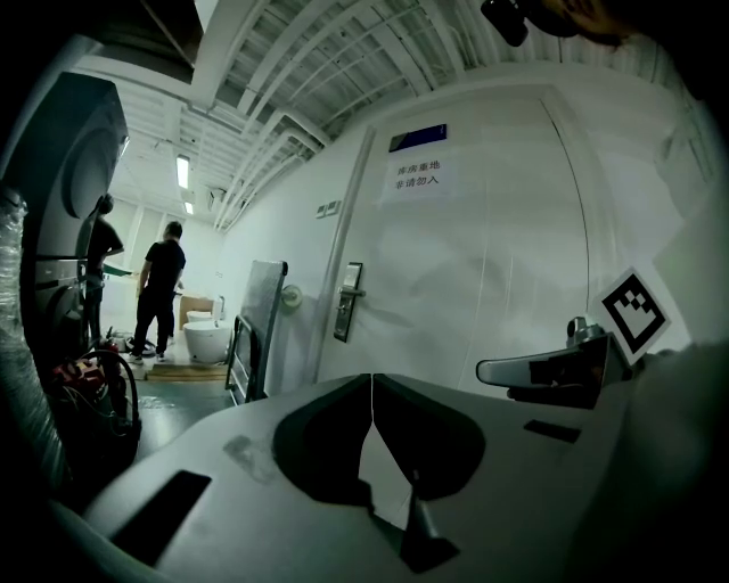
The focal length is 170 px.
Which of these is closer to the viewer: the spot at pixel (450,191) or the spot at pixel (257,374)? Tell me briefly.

Pretty sure it's the spot at pixel (450,191).

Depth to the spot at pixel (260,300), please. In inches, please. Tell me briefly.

Around 35.4 inches.

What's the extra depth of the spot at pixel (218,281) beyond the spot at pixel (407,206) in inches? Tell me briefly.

114.6 inches more distance.

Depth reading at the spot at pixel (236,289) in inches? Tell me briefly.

81.0 inches from the camera.

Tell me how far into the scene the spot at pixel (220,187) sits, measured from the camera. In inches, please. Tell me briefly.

The camera is 92.8 inches from the spot at pixel (220,187).

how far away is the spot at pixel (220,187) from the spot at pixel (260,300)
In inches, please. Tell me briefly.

About 129.2 inches.

